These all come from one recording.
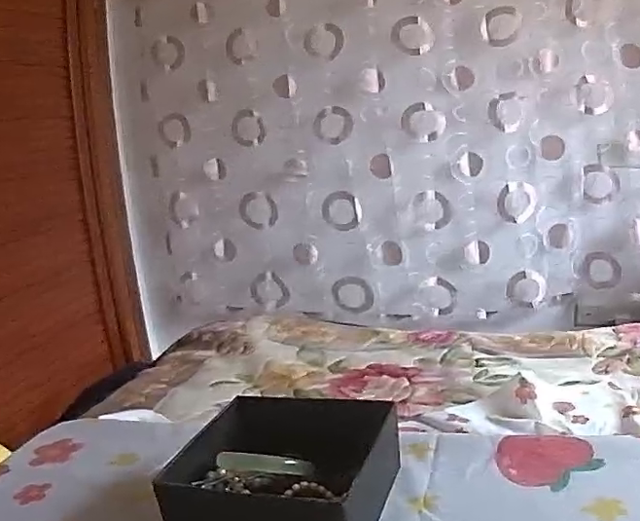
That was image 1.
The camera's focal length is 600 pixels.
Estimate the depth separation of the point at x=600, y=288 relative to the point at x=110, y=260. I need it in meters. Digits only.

0.56

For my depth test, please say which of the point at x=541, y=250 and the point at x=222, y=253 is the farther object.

point at x=222, y=253

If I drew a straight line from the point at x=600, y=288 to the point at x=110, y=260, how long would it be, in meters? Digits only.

1.64

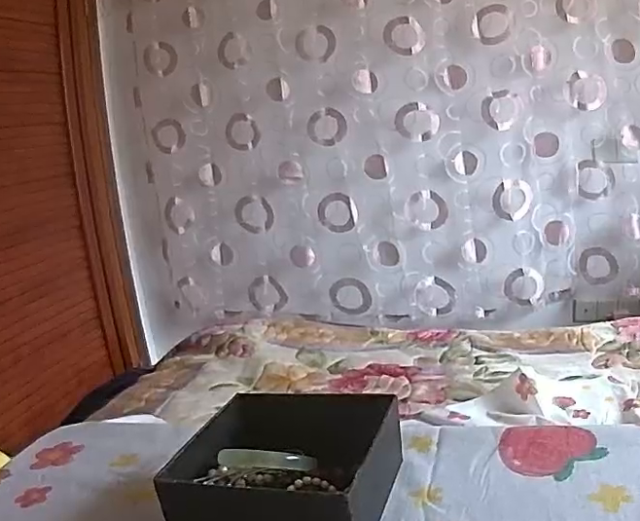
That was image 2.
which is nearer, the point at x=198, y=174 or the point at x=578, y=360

point at x=578, y=360

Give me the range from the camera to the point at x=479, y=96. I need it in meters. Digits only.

2.02

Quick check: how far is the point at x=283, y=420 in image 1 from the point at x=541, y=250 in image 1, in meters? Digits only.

1.83

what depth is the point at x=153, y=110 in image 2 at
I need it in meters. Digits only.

2.32

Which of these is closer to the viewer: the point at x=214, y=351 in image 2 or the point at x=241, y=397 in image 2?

point at x=241, y=397 in image 2

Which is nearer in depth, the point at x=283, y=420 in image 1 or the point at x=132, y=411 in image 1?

point at x=283, y=420 in image 1

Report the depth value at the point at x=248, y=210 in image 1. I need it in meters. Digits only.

2.32

